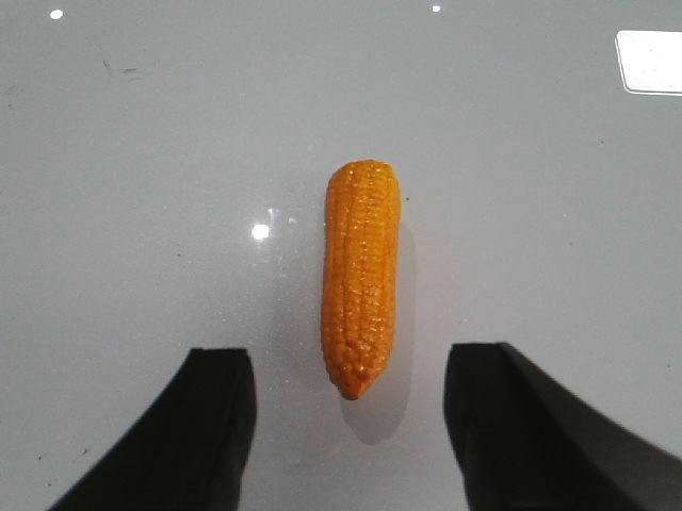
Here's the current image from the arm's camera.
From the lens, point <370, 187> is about 29.2 centimetres away.
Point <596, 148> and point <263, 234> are 22.6 centimetres apart.
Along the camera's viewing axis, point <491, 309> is 29.8 centimetres out.
